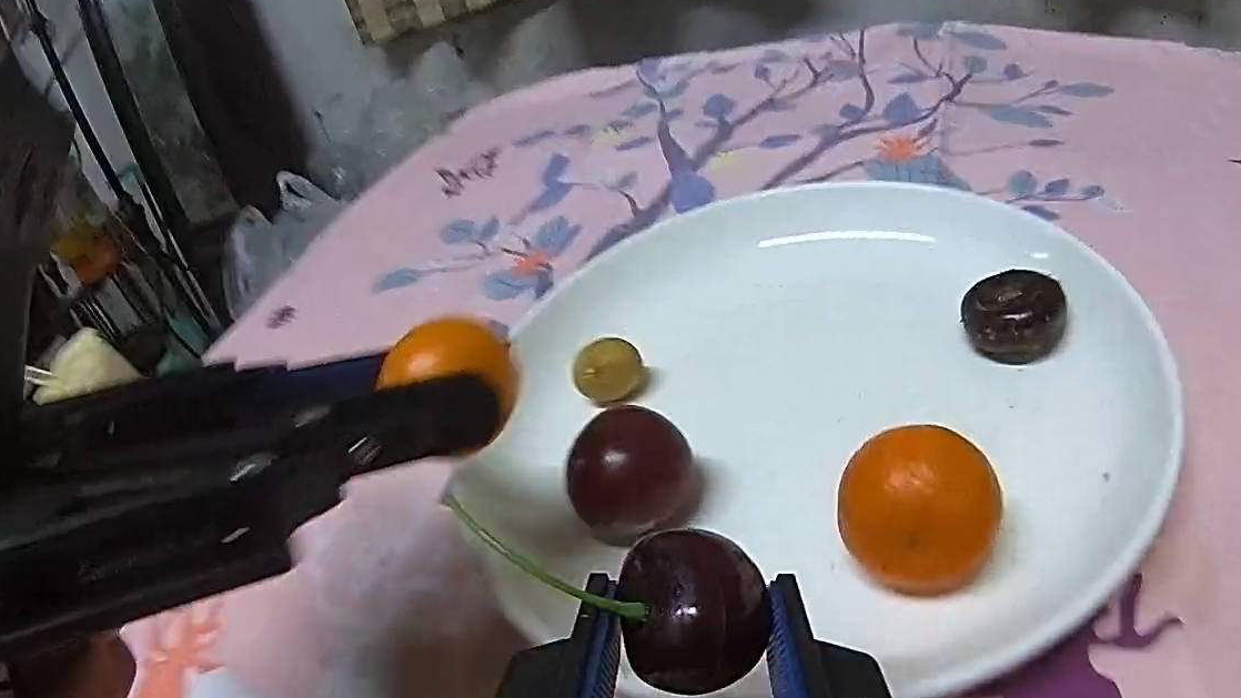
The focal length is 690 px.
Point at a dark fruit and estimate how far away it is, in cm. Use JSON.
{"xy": [704, 630], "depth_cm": 10.8}
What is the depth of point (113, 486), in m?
0.082
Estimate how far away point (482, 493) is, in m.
0.230
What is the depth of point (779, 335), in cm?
28.5
